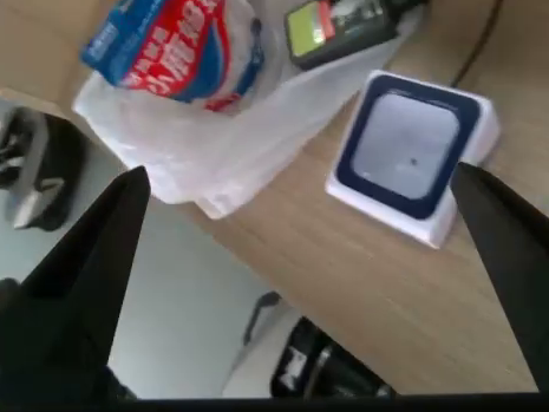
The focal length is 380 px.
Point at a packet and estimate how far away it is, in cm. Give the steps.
Location: (175, 46)
Opposite edges: (105, 20), (264, 60)
Size in the image = sqrt((264 - 105)^2 + (60 - 20)^2) = 164 px
Real size ≈ 17.2 cm
Depth = focal length * real size / size in the image = 380 * 17.2 / 164 = 39.9 cm
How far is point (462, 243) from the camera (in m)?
0.300
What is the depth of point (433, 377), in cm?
29.3
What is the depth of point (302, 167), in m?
0.388
